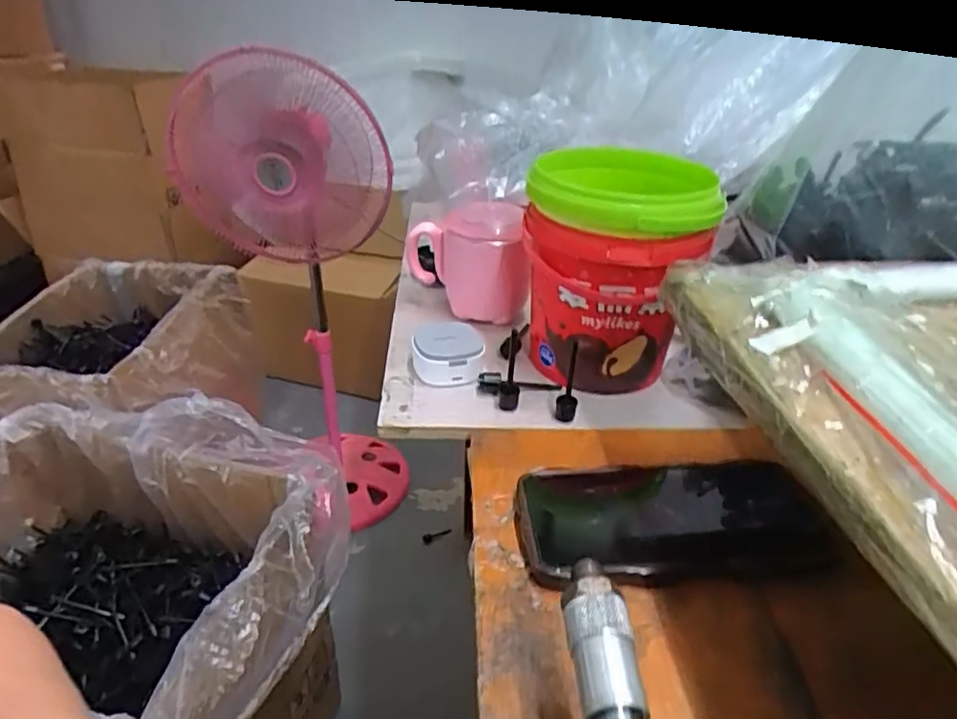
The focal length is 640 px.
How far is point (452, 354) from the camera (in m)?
0.484
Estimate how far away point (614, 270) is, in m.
0.418
